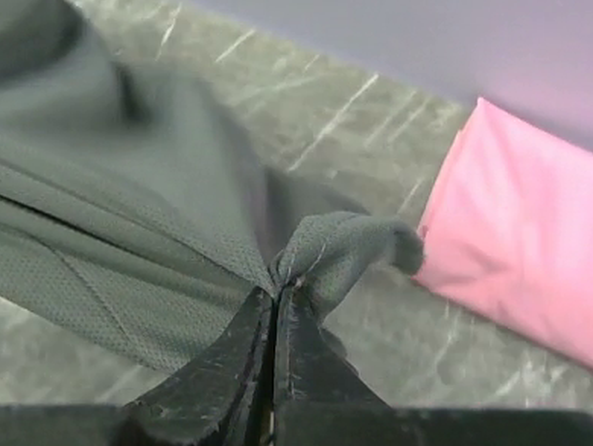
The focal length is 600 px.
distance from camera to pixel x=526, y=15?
roughly 20.5 inches
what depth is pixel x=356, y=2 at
roughly 23.3 inches
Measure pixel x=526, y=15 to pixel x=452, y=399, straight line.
roughly 13.6 inches
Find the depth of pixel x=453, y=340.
roughly 21.7 inches
